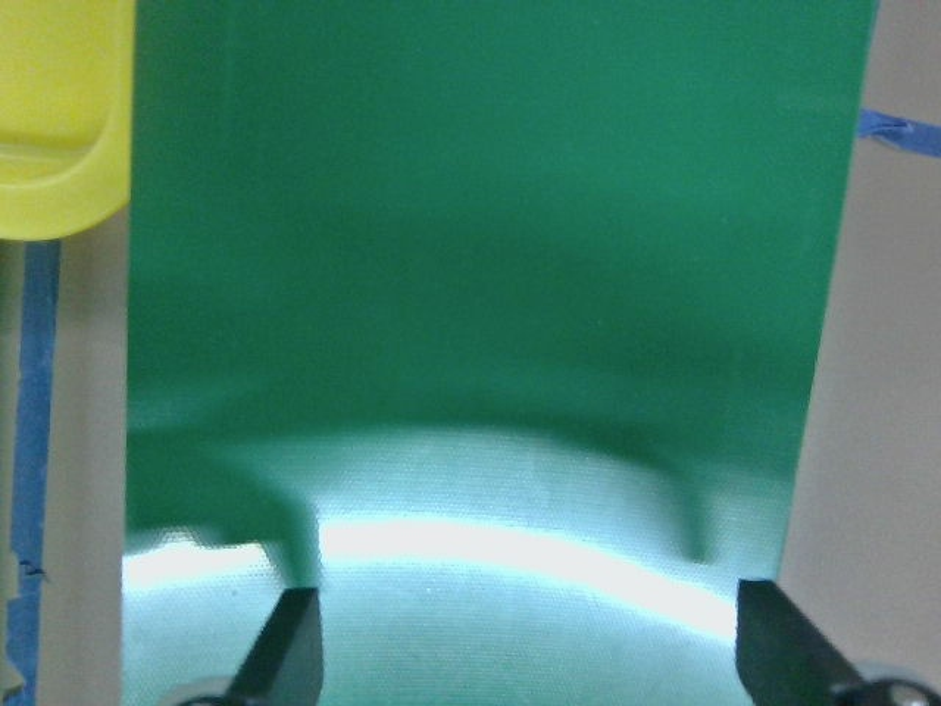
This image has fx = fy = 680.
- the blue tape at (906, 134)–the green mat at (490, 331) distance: 17.1 cm.
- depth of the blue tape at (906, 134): 22.2 cm.
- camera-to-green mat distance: 14.7 cm.
